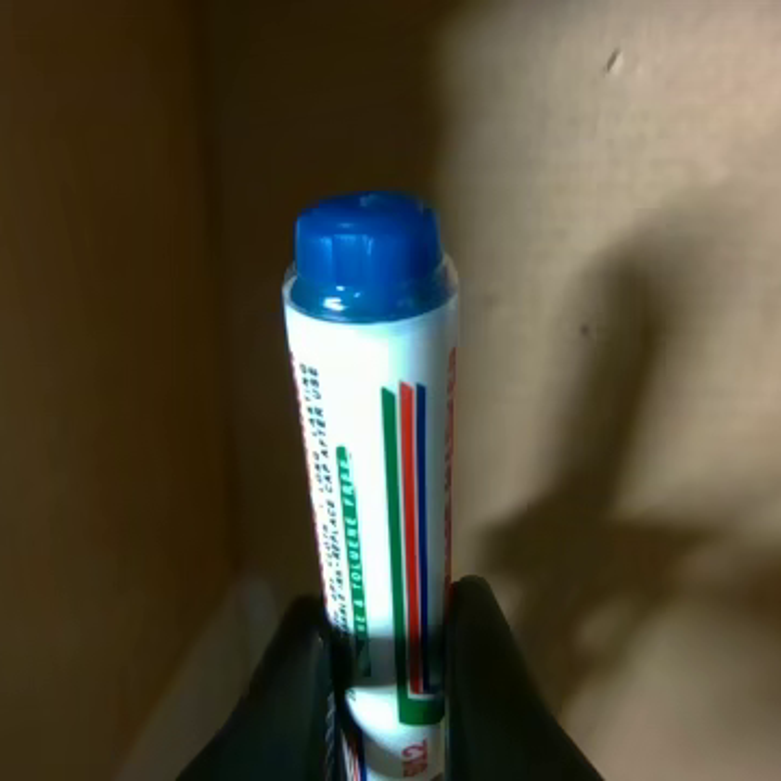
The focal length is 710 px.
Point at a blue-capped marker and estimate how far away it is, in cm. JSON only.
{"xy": [372, 278], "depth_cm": 5.7}
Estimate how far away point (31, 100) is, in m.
0.085
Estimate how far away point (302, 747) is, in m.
0.056
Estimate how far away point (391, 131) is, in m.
0.113
